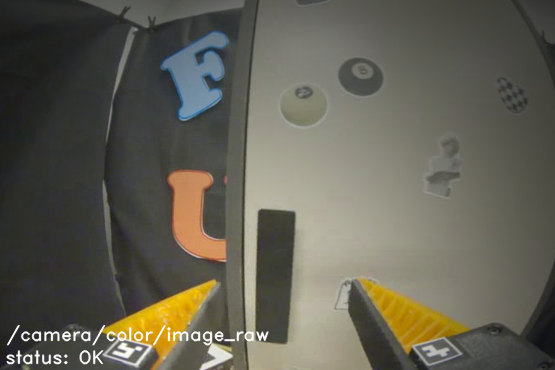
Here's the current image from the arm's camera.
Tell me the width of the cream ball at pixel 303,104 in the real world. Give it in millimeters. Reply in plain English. Around 45 millimetres, I'd say.
